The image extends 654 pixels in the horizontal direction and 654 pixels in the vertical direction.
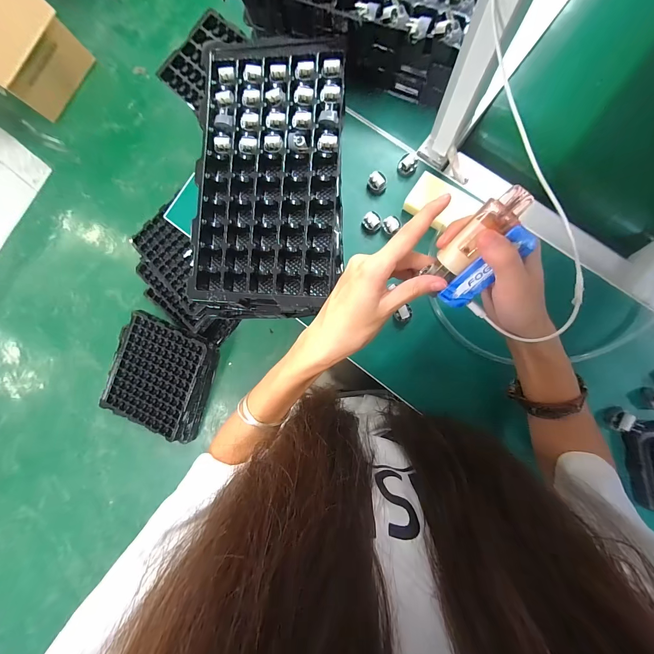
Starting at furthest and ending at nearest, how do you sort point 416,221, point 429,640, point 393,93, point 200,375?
point 200,375
point 393,93
point 416,221
point 429,640

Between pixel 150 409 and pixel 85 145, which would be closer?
pixel 150 409

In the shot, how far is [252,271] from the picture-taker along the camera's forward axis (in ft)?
1.300

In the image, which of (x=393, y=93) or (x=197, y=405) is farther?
(x=197, y=405)

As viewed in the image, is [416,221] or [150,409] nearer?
[416,221]

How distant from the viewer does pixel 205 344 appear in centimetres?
110.6

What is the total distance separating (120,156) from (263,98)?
1350mm

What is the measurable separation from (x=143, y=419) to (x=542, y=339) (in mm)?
1327

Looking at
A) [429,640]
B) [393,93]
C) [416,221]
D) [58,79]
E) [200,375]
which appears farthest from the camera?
[58,79]

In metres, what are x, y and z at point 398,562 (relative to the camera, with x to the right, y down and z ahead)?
(0.048, 0.156, 0.192)

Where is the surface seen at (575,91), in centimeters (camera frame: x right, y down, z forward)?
(36.8, -34.9, 43.0)

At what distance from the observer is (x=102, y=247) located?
127.6 cm

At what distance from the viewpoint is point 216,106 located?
411 mm

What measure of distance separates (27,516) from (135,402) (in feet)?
2.681

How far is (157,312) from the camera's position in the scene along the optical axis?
1228mm

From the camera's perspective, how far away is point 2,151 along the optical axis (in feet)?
4.397

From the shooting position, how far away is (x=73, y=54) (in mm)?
1278

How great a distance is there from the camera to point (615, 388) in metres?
0.394

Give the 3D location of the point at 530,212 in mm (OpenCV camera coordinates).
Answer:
(311, -175, 444)

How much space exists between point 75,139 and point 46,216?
0.390 meters

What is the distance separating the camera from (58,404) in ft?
4.224

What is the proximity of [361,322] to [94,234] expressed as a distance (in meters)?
1.562

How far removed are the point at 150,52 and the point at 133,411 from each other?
1.661m
